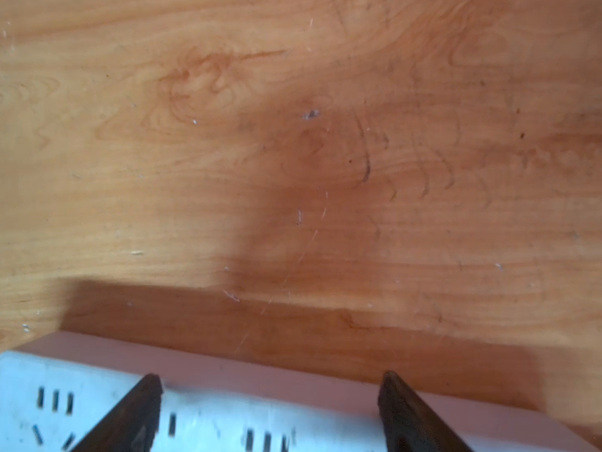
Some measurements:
[request] Tell me whether the white power strip near (256, 424) is above or below the gripper axis in the wrist view, and how far.
[reply] 1 cm down.
